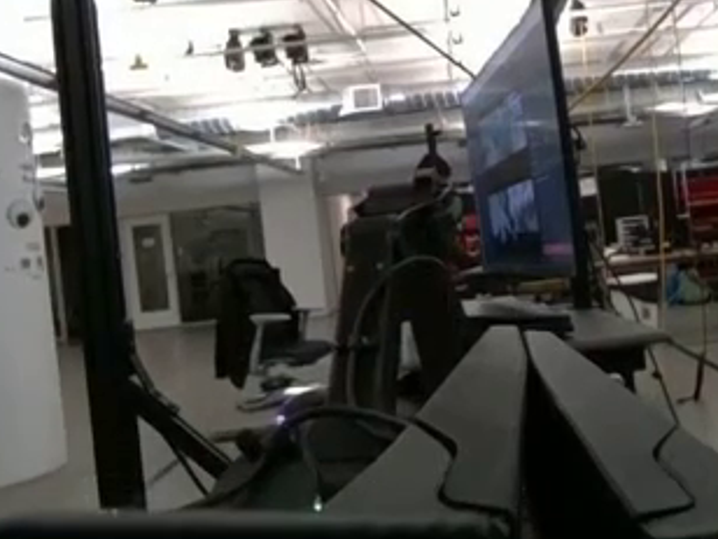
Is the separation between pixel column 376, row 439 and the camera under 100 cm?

yep

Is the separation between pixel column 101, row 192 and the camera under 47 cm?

nope

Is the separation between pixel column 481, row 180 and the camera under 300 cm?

yep

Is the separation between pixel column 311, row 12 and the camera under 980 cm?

yep

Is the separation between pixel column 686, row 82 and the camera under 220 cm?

nope

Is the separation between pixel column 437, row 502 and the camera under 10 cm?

yep

